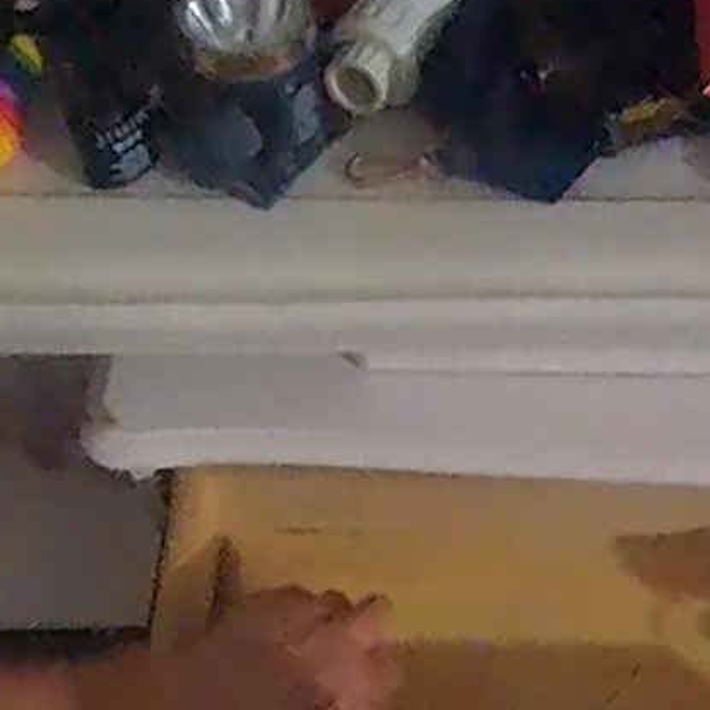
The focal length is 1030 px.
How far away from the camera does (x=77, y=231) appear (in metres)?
0.388

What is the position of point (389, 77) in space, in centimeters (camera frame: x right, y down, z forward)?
(1.3, -10.7, 39.7)

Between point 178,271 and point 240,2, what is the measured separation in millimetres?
99

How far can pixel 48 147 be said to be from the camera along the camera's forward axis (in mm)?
394

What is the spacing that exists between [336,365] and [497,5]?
7.08 inches

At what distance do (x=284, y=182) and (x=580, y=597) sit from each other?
354 millimetres

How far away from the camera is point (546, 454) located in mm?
495

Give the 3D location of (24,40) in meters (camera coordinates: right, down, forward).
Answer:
(-0.123, -0.118, 0.389)

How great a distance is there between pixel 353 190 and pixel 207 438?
0.150 meters

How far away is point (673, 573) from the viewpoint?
61.9 centimetres

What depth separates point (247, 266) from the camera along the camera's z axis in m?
0.383

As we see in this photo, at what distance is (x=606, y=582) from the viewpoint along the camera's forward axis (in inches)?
24.58

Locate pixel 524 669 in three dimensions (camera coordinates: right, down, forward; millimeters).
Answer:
(104, 194, 628)

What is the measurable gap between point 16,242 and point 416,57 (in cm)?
16.8

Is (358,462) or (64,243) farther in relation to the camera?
(358,462)

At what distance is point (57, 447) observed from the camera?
0.666 m

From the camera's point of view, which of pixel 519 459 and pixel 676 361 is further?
pixel 519 459

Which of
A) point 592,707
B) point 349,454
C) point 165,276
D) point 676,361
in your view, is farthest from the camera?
point 592,707

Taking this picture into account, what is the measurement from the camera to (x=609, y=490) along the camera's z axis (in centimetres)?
62.4

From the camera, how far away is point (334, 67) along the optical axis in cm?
39.1

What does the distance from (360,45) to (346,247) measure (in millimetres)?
78

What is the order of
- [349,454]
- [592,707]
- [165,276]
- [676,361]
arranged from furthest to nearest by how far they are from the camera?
1. [592,707]
2. [349,454]
3. [676,361]
4. [165,276]

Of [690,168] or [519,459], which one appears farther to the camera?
[519,459]
